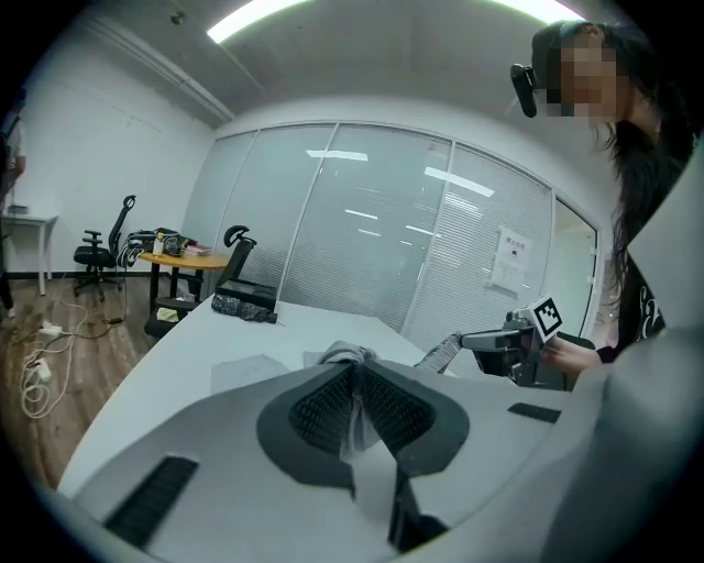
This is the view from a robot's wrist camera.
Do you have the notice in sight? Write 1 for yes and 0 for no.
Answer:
1
